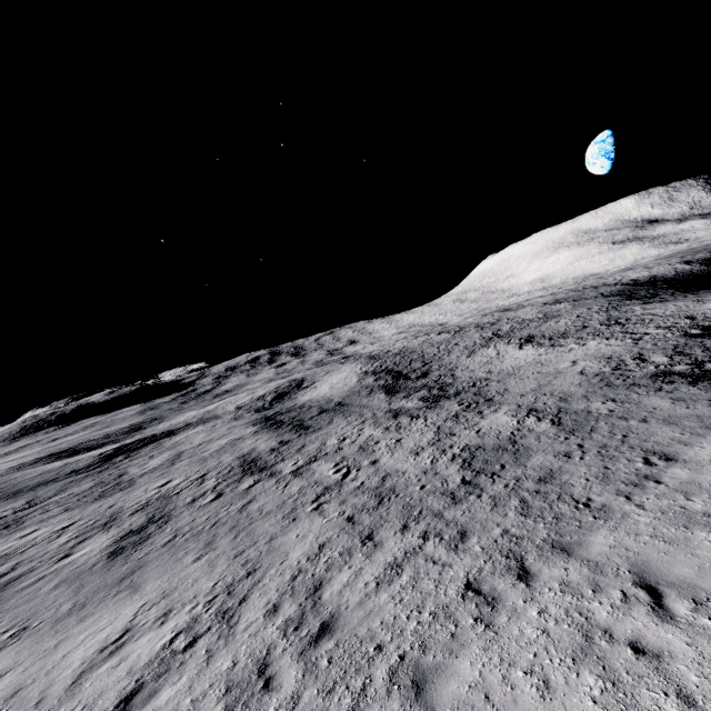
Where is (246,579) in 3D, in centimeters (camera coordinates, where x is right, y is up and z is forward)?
(-318, -650, 1033)

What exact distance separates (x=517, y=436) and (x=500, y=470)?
399cm

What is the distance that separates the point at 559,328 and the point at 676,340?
2097cm

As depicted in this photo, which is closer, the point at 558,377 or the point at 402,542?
the point at 402,542

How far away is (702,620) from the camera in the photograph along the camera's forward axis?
488 cm

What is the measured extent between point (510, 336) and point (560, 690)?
176 ft

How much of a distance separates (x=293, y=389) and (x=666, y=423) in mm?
53131

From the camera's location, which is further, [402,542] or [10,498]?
[10,498]

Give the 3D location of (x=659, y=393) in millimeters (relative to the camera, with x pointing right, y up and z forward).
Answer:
(14837, -1872, 17359)

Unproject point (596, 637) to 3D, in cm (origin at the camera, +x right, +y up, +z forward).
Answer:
(348, -408, 514)

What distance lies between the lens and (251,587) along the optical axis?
9.81 m

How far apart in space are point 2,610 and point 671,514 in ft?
71.2

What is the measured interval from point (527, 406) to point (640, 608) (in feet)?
54.8

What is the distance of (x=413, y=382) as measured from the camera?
4147cm

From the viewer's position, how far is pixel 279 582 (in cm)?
962

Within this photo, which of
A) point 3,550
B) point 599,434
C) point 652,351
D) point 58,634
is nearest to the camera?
point 58,634

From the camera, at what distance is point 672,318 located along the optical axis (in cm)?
3656

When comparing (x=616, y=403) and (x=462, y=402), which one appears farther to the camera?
(x=462, y=402)

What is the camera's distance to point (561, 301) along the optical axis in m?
71.9

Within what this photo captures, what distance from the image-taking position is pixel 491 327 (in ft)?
215

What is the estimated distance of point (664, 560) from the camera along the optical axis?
20.5ft

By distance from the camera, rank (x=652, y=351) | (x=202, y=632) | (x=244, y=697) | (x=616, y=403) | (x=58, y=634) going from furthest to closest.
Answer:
1. (x=652, y=351)
2. (x=616, y=403)
3. (x=58, y=634)
4. (x=202, y=632)
5. (x=244, y=697)

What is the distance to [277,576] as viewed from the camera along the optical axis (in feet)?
32.8
